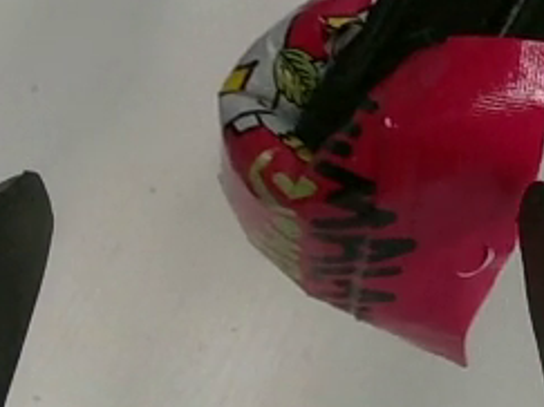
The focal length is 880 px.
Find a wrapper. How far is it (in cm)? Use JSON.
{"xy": [383, 171], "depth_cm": 15.4}
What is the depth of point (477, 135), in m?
0.148
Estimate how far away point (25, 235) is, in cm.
14.0
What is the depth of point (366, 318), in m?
0.180
